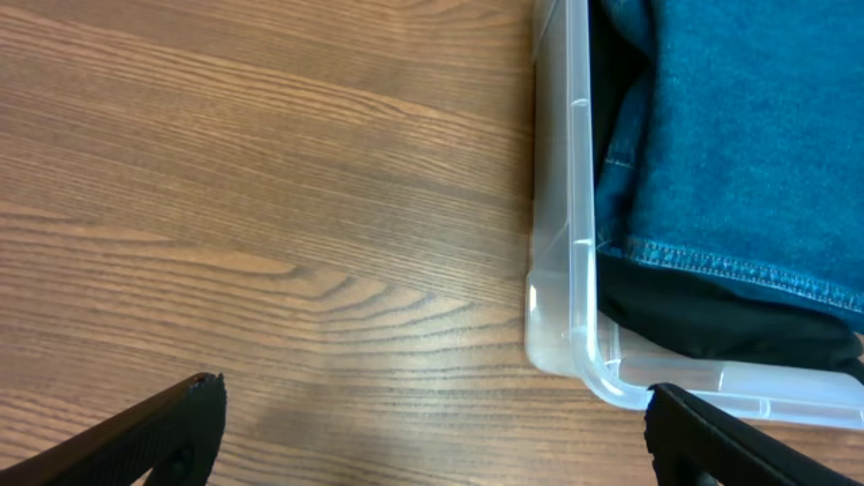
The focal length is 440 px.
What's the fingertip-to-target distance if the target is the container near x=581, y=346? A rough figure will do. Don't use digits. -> Fourteen centimetres.
